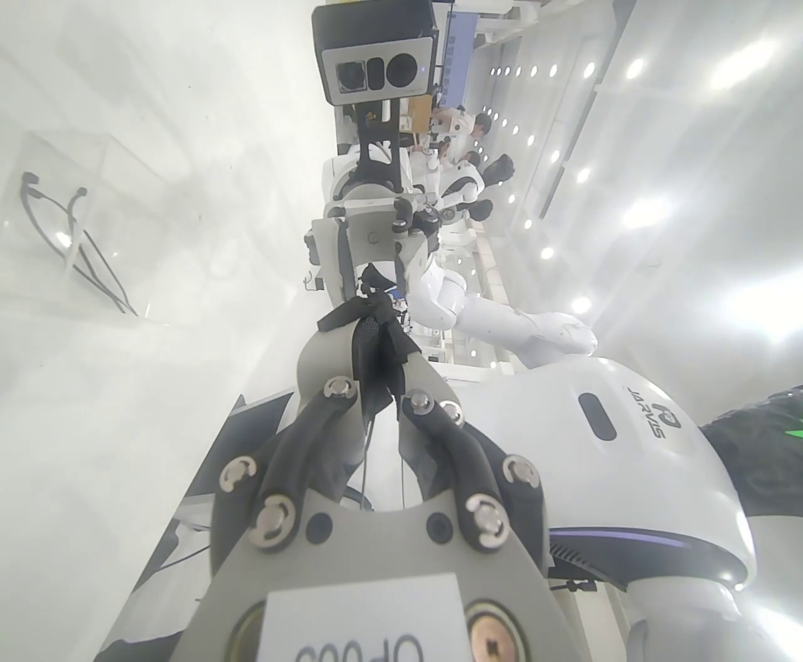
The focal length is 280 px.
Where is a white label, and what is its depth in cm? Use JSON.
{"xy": [411, 619], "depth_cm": 4.5}
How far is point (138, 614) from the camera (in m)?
0.931
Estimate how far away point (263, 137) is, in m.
0.365
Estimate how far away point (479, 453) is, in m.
0.073
